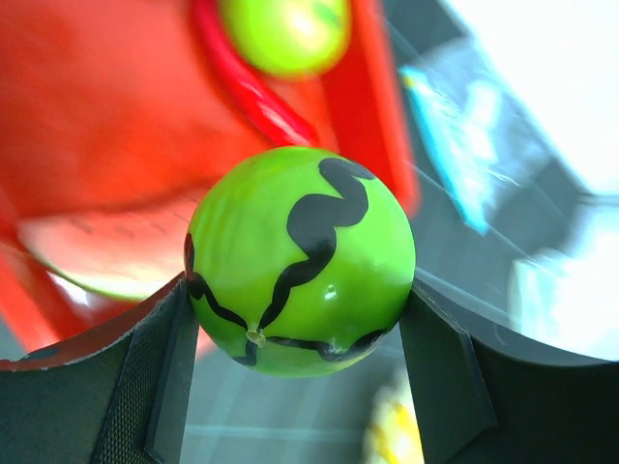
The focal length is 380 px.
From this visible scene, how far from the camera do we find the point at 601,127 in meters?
0.599

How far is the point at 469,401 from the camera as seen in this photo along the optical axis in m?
0.082

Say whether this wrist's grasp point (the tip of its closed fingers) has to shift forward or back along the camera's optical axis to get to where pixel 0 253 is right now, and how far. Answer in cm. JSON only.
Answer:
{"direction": "forward", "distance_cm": 4.7}

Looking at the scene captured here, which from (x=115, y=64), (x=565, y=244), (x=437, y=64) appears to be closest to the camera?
(x=115, y=64)

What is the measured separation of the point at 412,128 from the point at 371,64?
0.548 feet

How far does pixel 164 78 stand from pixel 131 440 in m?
0.255

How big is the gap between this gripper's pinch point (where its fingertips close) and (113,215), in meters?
0.172

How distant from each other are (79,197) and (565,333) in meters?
0.803

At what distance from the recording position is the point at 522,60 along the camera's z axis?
52.0 cm

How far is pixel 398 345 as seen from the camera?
48.9 cm

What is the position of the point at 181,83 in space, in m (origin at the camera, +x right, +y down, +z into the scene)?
(-0.096, -0.112, 0.280)

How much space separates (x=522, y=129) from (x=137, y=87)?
1.647ft

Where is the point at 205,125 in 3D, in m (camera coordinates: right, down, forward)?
(-0.082, -0.085, 0.295)

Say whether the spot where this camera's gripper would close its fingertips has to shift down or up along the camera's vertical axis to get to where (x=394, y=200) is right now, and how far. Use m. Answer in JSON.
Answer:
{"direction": "up", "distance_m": 0.029}

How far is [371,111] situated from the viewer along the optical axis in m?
0.314

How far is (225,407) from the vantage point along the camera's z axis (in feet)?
1.145

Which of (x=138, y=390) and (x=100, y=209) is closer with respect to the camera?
(x=138, y=390)

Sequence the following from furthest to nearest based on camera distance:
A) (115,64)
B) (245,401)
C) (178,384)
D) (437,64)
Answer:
(437,64) > (245,401) > (115,64) > (178,384)

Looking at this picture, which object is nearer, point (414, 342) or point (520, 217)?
point (414, 342)

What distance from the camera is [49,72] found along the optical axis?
232 millimetres

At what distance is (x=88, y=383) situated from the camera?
0.066 meters

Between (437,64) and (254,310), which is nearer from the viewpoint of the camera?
(254,310)

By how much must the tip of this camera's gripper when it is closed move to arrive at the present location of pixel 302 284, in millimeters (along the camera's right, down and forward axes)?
(1, -5, -47)

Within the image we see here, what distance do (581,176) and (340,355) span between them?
854mm

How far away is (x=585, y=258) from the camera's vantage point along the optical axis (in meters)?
0.657

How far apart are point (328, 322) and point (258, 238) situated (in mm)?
30

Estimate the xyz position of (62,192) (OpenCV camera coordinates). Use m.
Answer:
(-0.162, -0.027, 0.245)
